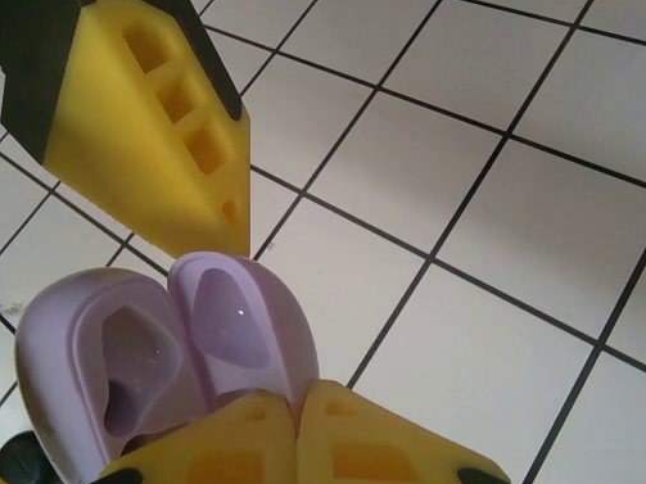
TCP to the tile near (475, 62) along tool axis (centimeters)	31.1
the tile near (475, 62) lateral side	right
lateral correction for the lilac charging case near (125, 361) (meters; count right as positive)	-0.029
